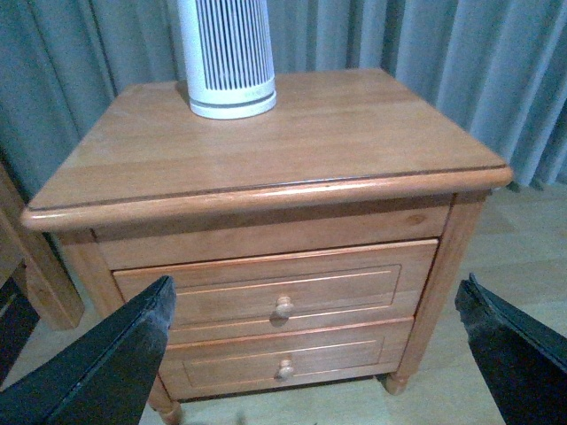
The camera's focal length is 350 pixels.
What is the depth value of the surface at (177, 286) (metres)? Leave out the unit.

0.40

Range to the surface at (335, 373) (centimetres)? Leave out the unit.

57

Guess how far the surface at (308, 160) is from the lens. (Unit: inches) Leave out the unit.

14

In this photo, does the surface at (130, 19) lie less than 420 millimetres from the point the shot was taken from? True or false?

false

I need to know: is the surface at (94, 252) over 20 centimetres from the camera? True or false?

true

